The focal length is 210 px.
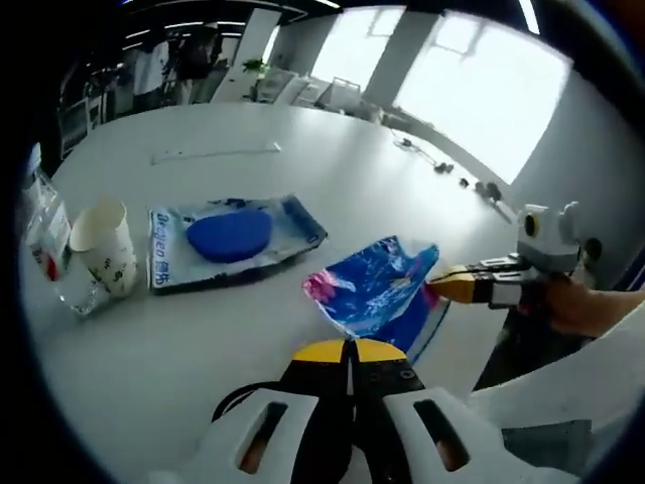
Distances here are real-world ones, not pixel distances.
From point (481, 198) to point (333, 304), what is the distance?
44.17 inches

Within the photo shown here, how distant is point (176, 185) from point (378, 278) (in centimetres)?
33.5

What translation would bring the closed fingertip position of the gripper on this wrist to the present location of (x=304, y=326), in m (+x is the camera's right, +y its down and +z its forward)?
(-0.035, 0.025, 0.073)

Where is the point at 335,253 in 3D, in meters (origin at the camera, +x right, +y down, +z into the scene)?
(-0.010, 0.006, 0.280)

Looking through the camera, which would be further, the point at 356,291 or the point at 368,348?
the point at 356,291

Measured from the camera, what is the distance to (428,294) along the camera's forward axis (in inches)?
8.06

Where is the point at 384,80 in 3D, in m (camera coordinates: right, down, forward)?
(0.553, -2.251, 2.166)

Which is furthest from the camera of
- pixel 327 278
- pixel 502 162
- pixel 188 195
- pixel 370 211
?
pixel 502 162

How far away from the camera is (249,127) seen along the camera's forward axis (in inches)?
19.92

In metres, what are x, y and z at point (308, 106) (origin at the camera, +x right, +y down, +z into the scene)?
(-0.405, -1.690, 2.114)

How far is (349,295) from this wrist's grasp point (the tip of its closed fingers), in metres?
0.044

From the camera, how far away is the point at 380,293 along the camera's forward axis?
0.171 metres

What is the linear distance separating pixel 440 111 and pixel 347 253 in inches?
97.44

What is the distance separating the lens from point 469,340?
0.830 feet

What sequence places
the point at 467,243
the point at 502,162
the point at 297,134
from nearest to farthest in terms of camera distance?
the point at 467,243
the point at 297,134
the point at 502,162

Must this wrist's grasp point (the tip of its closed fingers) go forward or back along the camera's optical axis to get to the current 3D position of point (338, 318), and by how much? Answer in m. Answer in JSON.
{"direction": "forward", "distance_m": 0.028}

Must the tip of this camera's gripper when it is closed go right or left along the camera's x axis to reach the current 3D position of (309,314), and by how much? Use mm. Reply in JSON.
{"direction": "left", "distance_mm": 31}

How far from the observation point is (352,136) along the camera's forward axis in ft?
2.465

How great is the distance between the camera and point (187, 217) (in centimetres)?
21.3

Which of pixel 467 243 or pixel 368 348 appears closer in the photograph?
pixel 368 348

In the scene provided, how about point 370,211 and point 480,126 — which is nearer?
point 370,211

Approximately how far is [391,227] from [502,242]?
0.528 m

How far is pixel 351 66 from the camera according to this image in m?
2.537

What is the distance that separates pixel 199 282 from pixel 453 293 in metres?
0.259

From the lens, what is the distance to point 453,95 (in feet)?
5.528

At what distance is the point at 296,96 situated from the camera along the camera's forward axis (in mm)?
1495

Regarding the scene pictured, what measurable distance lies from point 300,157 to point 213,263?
341 mm
